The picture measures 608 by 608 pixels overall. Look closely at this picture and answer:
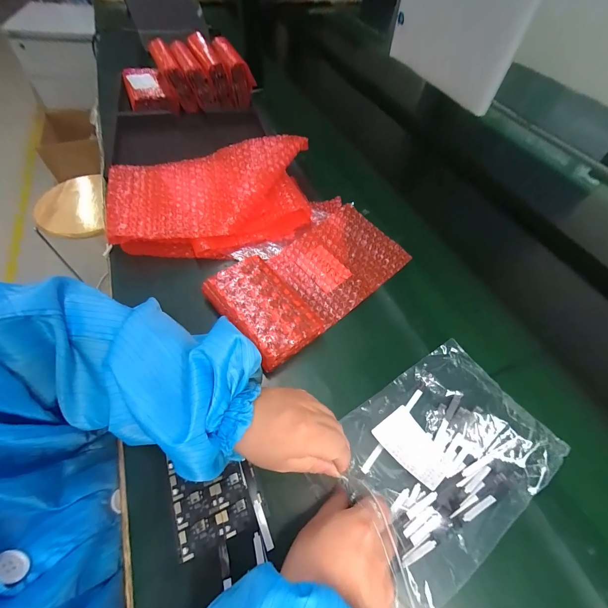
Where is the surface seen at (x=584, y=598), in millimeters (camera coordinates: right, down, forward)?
(230, 242, 231)

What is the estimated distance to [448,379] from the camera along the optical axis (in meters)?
0.33

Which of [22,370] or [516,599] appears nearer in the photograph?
[22,370]

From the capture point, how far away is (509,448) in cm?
28.0

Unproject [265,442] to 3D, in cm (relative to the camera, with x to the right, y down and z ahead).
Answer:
(-2.9, 10.5, 21.2)

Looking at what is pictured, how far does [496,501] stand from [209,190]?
516 millimetres

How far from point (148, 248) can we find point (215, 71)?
42.5 centimetres

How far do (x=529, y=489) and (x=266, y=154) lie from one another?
1.696 feet

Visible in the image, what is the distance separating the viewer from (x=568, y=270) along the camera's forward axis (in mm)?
482

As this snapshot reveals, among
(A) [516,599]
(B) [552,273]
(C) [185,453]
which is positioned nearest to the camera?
(C) [185,453]

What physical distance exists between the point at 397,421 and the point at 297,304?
0.565 ft

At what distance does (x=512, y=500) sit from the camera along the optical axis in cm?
26.0

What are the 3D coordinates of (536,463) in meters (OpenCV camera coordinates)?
(0.227, 0.156, 0.274)

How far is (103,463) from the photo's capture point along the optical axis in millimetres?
272

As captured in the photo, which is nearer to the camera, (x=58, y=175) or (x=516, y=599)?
(x=516, y=599)

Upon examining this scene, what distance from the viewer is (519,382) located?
13.82 inches

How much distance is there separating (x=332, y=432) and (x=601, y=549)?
0.27m

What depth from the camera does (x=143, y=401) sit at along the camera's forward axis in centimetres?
18.8

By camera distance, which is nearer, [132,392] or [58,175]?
[132,392]

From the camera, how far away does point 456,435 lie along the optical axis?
29.6 cm

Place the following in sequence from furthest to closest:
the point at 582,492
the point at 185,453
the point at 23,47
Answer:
1. the point at 23,47
2. the point at 582,492
3. the point at 185,453

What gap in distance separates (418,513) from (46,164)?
1.99 m

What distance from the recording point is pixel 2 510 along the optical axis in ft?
0.56
